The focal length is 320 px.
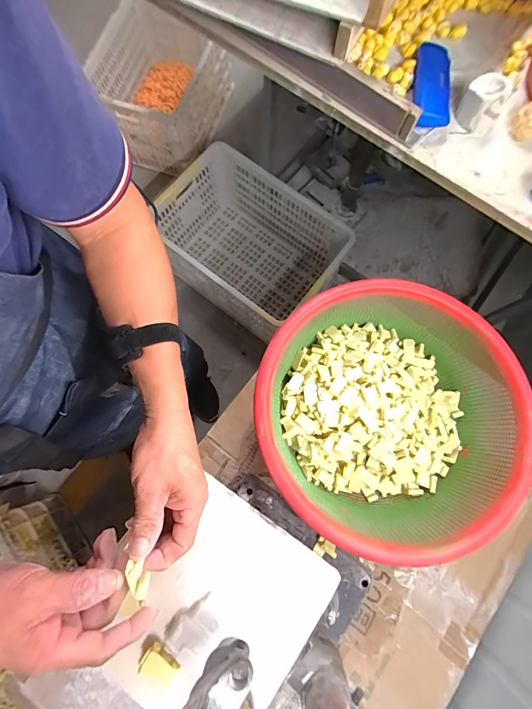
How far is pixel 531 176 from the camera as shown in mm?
479

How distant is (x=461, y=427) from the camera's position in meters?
0.611

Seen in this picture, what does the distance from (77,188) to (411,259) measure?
4.416 feet

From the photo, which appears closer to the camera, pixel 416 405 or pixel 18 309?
pixel 18 309

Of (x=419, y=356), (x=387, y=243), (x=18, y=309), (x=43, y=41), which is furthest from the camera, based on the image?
(x=387, y=243)

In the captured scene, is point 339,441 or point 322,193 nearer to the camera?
point 339,441

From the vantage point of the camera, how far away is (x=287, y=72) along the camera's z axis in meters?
0.537

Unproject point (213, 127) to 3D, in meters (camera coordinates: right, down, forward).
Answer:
(-0.241, -1.043, 1.452)

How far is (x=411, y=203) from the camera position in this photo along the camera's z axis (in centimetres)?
138.3

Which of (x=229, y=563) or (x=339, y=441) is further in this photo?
(x=339, y=441)

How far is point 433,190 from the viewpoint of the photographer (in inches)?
49.14

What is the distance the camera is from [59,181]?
22.1 centimetres

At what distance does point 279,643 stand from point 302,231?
1.169 meters

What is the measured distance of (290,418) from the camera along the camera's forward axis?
0.578m

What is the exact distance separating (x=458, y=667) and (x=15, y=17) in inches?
35.90

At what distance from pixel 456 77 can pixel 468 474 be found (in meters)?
0.688

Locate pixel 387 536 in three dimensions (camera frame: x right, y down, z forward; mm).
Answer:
(182, 273, 472)

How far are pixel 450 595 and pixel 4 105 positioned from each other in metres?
0.827

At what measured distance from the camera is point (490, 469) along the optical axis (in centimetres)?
55.3

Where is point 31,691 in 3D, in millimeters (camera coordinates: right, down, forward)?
(-404, 580, 543)

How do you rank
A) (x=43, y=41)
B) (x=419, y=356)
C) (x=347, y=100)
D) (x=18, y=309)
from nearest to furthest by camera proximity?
1. (x=43, y=41)
2. (x=18, y=309)
3. (x=347, y=100)
4. (x=419, y=356)

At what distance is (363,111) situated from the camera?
0.501 meters

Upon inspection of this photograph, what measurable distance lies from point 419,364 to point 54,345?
1.996ft
